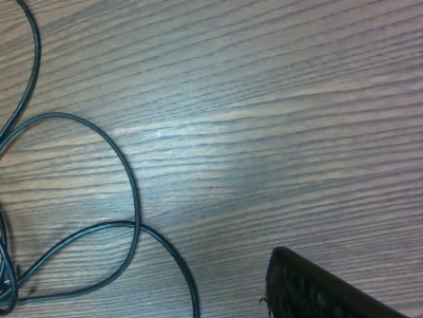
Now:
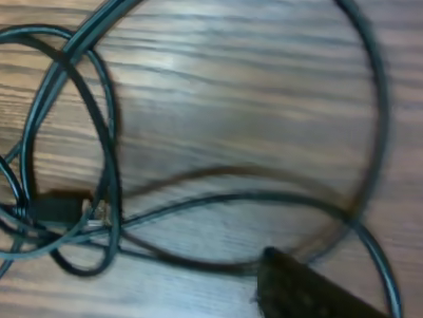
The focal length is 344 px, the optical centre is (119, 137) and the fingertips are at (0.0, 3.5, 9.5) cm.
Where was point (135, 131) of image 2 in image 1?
[21, 227]
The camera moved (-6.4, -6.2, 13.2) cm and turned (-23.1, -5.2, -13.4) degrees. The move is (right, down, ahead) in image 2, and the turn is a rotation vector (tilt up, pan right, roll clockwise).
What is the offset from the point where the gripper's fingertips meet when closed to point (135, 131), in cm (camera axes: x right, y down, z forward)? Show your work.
In image 1: (21, 227)
Lens distortion: small
Without the rotation = (21, 227) rotated by (23.1, 5.2, 13.4) degrees = (53, 66)
Parallax in x = 53 − 135 = -82 px
Pixels from centre = 53 − 119 = -66 px
Depth = (focal length × move right − pixels from centre × move ahead) / parallax = (344 × (-6.4) − (-66) × 13.2) / (-82) = (-2201.6 − (-871.2)) / (-82) = -1330.4 / (-82) = 16.2 cm
Right of the camera = (x − centre x) × depth / focal length = (135 − 119) × 16.2 / 344 = 0.8 cm
Down from the camera = (y − centre y) × depth / focal length = (131 − 137) × 16.2 / 344 = -0.3 cm
From the fingertips = (right, down, depth) − fingertips = (0.8, -0.3, 16.2) − (0.0, 3.5, 9.5) = (0.8, -3.8, 6.7) cm
Would closing now pinch that exact spot? no
